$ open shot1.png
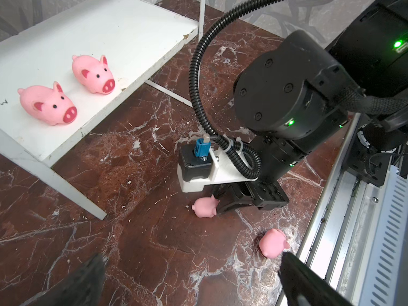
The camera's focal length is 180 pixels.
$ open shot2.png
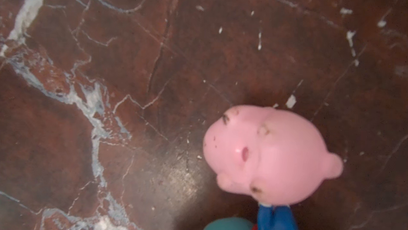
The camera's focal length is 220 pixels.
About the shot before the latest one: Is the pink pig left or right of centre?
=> left
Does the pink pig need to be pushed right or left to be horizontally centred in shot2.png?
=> left
